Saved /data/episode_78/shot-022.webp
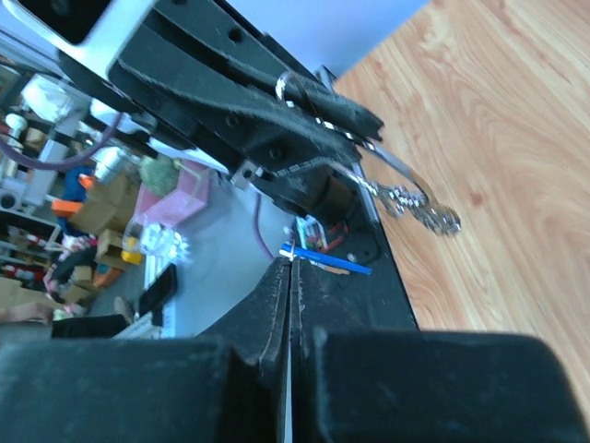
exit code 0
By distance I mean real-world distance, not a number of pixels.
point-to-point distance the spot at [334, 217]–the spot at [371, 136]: 37.7cm
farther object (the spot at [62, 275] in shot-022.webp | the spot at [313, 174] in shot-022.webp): the spot at [62, 275] in shot-022.webp
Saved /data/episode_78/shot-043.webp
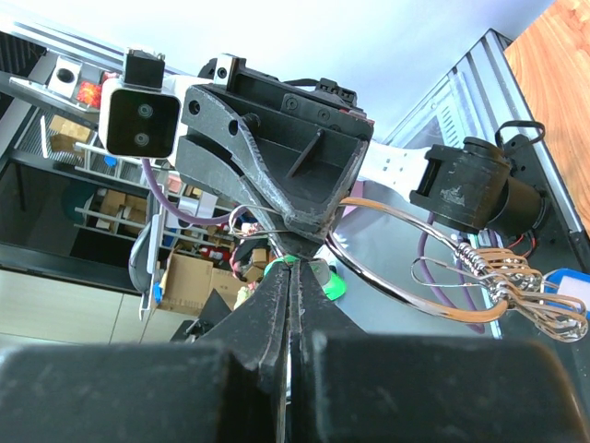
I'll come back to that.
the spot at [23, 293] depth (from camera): 367.1cm
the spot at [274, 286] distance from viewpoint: 11.0cm
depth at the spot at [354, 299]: 74.7cm
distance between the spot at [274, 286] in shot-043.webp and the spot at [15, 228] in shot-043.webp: 472.0cm
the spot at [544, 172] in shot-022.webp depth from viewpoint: 40.1cm
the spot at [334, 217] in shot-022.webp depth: 53.3cm
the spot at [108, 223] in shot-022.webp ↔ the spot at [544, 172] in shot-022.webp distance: 318.2cm
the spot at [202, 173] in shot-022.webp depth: 82.0cm
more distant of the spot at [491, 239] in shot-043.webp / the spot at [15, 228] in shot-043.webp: the spot at [15, 228] in shot-043.webp
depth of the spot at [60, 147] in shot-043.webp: 406.0cm
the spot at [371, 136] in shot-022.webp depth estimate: 15.8cm
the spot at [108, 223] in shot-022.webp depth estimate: 307.8cm
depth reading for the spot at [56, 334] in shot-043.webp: 375.1cm
